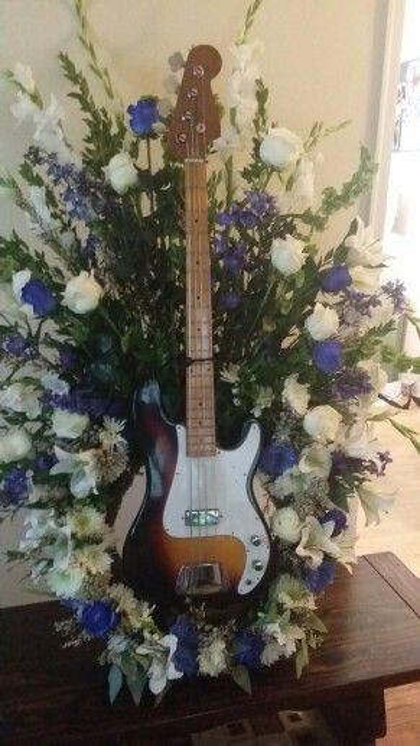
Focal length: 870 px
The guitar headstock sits six feet from the camera.
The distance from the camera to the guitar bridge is six feet.
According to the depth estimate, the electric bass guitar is six feet from the camera.
